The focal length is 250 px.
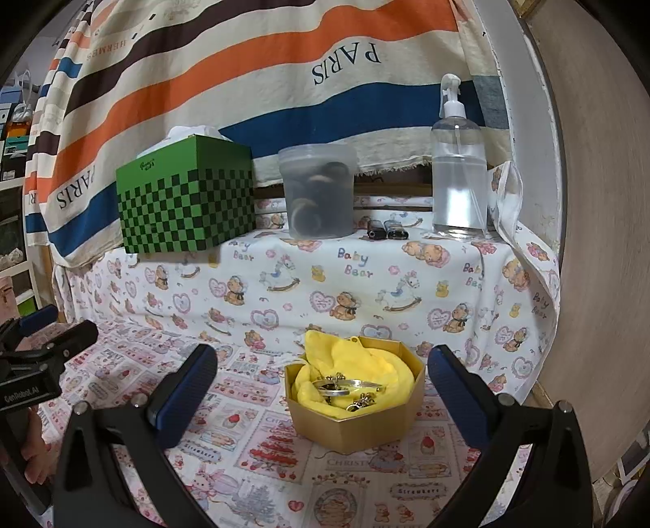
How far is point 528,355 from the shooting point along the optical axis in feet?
0.759

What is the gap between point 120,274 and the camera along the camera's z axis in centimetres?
33.3

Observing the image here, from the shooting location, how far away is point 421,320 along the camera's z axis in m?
0.249

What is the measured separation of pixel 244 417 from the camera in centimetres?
19.7

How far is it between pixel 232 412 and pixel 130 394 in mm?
137

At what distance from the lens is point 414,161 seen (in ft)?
0.906

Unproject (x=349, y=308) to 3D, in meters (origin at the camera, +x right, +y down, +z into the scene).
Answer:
(0.028, 0.038, 0.271)

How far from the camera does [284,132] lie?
314 mm

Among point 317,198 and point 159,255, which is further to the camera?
point 159,255

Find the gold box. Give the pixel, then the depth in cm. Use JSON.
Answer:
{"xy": [356, 423], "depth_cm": 14.8}

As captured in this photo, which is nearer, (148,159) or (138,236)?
(148,159)

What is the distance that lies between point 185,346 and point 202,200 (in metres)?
0.208

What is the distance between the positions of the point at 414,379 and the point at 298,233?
0.195 metres

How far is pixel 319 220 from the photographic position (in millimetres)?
268

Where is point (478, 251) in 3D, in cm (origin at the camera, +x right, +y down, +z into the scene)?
(15.9, -2.3, 21.9)

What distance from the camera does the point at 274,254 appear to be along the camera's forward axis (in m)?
0.268

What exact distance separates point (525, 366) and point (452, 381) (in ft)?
0.920

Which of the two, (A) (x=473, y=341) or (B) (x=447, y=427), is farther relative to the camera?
(A) (x=473, y=341)
